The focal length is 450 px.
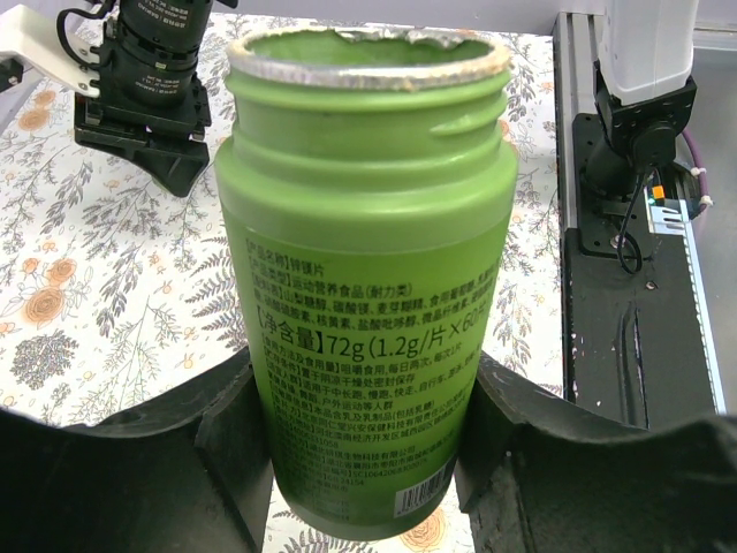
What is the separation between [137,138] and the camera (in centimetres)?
35.9

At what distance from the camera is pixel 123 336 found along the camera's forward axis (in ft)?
1.447

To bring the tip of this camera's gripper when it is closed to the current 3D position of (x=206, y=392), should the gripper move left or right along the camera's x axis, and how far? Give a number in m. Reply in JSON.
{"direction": "left", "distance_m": 0.031}

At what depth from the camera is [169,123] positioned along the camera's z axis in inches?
14.41

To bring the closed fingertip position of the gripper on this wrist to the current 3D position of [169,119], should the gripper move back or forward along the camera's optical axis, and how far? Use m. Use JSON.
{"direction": "forward", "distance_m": 0.215}

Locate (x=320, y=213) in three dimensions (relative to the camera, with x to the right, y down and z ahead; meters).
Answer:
(-0.006, -0.009, 0.058)

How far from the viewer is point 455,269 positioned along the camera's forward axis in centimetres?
6.5

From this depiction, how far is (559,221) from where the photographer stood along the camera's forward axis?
0.488 metres

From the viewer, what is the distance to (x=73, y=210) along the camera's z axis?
517mm

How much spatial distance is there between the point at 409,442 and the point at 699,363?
0.436m

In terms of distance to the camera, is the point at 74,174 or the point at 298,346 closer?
the point at 298,346

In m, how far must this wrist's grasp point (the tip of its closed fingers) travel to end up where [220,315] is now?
0.335

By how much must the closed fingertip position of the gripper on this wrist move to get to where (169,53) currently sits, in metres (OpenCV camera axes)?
(-0.145, -0.186, 0.177)

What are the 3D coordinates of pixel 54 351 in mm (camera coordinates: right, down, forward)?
(-310, 70, 436)

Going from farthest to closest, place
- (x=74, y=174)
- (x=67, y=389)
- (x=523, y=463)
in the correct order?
(x=74, y=174) → (x=67, y=389) → (x=523, y=463)

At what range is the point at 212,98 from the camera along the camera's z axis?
0.596 m

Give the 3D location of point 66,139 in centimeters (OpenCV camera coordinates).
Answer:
(-39.0, -18.1, 57.0)

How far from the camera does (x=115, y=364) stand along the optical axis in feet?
1.405

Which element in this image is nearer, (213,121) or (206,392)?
(206,392)

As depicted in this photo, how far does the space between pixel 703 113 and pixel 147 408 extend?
27.40 inches

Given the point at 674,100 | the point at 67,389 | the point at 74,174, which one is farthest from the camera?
the point at 74,174

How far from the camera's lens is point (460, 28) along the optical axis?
2.210ft

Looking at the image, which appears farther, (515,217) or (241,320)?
(515,217)

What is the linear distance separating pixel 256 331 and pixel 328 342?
0.055 ft

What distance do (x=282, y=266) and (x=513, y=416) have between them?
47 mm

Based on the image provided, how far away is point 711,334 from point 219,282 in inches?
19.03

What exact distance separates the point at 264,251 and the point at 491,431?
0.058 meters
